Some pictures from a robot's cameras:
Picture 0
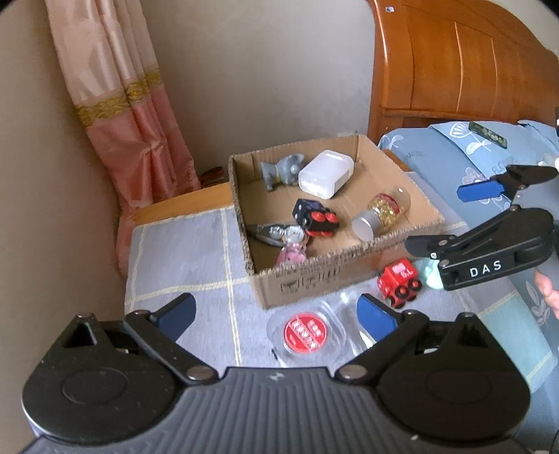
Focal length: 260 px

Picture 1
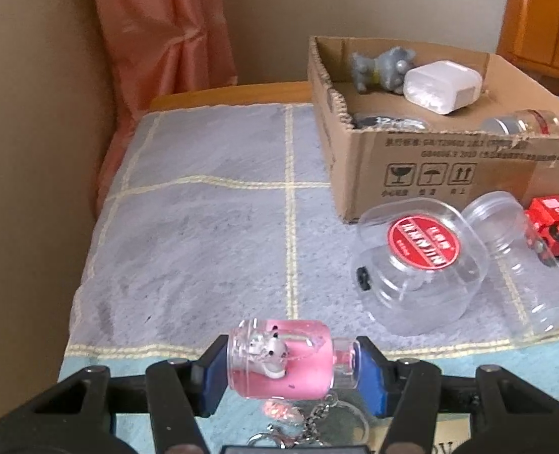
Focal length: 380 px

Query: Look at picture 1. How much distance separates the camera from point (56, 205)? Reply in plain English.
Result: Measured from the camera, point (56, 205) is 52cm away.
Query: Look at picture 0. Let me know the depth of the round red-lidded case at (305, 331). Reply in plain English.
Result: Seen from the camera, the round red-lidded case at (305, 331) lies at a depth of 25cm.
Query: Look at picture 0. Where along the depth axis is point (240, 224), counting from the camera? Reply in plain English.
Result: The camera is separated from point (240, 224) by 31cm.
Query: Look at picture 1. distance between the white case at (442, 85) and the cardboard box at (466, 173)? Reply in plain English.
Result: distance from the white case at (442, 85) to the cardboard box at (466, 173) is roughly 17cm
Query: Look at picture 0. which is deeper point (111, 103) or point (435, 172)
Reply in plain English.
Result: Of the two, point (111, 103) and point (435, 172), the farther is point (435, 172).
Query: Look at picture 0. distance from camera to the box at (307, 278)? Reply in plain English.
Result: The image puts the box at (307, 278) at a depth of 28cm.
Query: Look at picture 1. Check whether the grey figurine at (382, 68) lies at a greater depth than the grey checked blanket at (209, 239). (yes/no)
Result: Yes
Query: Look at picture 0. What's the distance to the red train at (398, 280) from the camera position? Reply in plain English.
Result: Along the camera's viewing axis, the red train at (398, 280) is 29cm out.
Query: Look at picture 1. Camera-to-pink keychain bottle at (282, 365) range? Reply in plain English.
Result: The range from the camera to the pink keychain bottle at (282, 365) is 12cm.
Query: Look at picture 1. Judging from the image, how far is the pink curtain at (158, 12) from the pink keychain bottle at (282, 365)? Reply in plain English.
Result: A straight line from the pink curtain at (158, 12) to the pink keychain bottle at (282, 365) would be 64cm long.
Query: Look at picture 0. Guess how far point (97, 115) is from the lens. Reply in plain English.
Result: The estimated depth of point (97, 115) from the camera is 45cm.
